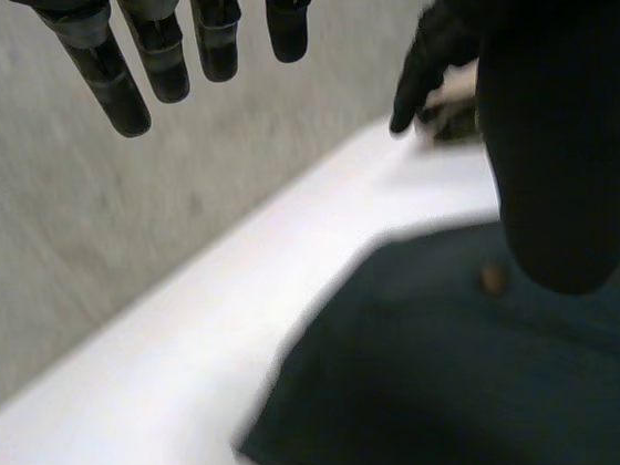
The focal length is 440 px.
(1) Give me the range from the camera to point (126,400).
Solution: 38.1 cm
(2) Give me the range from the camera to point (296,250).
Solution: 48.8 cm
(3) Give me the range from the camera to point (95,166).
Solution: 59.5 cm
